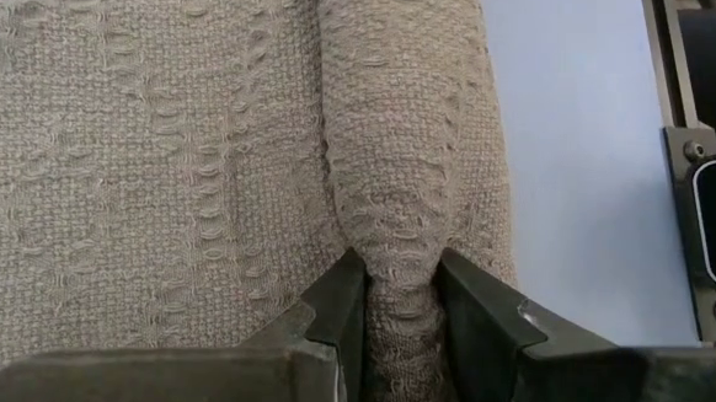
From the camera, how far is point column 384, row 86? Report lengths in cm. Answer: 10.3 cm
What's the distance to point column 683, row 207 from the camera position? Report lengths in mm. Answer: 147 mm
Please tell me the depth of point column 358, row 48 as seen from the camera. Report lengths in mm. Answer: 107 mm
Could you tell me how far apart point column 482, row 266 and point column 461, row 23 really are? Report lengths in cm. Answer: 6.8 cm
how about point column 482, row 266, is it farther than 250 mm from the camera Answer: nope
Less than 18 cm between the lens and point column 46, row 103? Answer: yep
